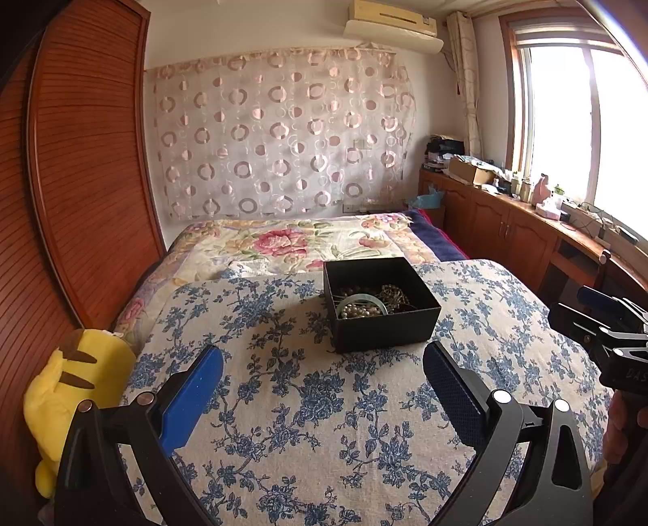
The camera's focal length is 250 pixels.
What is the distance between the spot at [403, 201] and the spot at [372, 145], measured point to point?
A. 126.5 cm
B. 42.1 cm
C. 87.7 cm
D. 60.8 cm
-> D
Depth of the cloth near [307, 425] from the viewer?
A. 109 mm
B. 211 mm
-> B
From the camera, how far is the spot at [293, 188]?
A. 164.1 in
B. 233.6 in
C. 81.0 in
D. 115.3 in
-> C
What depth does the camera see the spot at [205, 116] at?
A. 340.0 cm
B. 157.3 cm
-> B
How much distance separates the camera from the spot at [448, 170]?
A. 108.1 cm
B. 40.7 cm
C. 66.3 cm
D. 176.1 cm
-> D
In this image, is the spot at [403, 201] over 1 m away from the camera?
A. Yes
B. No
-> A
